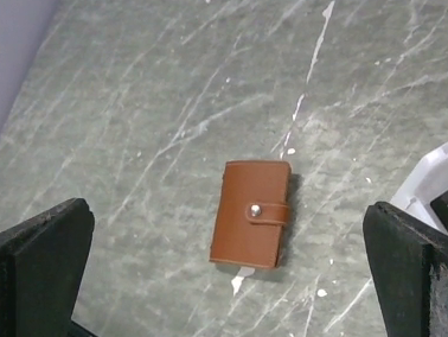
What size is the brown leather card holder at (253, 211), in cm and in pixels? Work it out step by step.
Physical size ≈ 10.1 cm
Opposite edges: (245, 264), (262, 161)
Apparent size = √((262 − 245)² + (264 − 161)²) = 104 px
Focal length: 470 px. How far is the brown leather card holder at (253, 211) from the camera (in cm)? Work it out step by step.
Distance = focal length × physical size / apparent size = 470 × 10.1 / 104 = 45.6 cm
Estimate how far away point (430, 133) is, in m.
0.41
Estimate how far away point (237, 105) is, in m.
0.53
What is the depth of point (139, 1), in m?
0.68
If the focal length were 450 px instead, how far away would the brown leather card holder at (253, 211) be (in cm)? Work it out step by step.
Distance = focal length × physical size / apparent size = 450 × 10.1 / 104 = 43.7 cm
